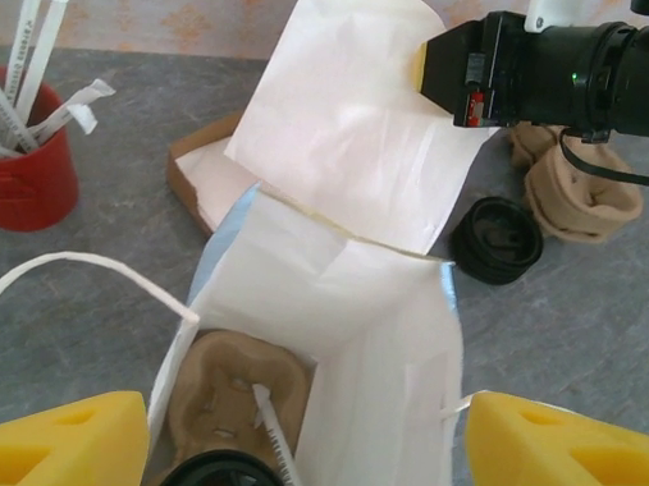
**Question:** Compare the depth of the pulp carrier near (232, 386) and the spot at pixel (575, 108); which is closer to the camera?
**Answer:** the spot at pixel (575, 108)

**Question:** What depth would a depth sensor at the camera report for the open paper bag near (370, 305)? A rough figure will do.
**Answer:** approx. 0.31 metres

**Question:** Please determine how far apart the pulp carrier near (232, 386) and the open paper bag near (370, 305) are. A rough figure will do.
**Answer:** approx. 0.20 metres

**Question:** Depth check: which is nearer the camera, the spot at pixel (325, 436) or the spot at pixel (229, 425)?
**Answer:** the spot at pixel (325, 436)

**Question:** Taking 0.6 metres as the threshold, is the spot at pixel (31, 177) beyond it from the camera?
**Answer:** nope

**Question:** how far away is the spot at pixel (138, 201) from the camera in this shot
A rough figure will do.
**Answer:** approx. 0.51 metres

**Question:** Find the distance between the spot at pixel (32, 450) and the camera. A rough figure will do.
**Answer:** approx. 0.07 metres

